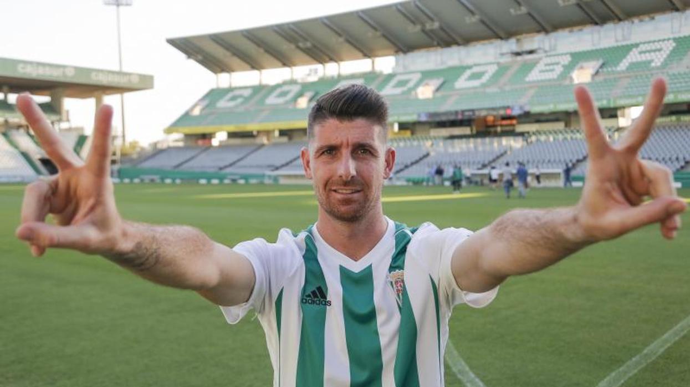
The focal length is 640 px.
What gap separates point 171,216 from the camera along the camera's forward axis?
19406mm

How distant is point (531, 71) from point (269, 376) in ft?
150

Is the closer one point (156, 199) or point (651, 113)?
point (651, 113)

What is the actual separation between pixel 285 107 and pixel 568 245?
56982mm

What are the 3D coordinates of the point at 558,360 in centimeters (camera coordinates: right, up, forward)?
(179, -139, 534)

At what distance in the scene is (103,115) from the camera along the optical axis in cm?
196

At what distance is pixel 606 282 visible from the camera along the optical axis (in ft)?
28.1

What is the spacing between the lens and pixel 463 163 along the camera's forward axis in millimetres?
43969

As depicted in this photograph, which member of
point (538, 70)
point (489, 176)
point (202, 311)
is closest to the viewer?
point (202, 311)

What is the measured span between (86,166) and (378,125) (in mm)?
1298

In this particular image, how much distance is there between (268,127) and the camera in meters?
56.6

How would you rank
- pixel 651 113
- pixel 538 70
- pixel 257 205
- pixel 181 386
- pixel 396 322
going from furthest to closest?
1. pixel 538 70
2. pixel 257 205
3. pixel 181 386
4. pixel 396 322
5. pixel 651 113

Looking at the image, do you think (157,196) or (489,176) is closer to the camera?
(157,196)

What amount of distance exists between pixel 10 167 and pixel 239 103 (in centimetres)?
2100

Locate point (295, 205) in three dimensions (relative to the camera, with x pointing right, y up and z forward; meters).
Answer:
(-1.82, -0.43, 23.33)

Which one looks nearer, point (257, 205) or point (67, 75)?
point (257, 205)

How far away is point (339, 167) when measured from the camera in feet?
8.95

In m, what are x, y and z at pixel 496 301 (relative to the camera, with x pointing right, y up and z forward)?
(1.79, -1.28, 7.55)

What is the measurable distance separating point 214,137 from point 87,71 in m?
13.9

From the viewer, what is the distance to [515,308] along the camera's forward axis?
722 cm

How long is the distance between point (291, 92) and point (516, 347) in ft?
183

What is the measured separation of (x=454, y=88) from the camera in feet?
164

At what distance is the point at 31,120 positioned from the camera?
6.57 feet
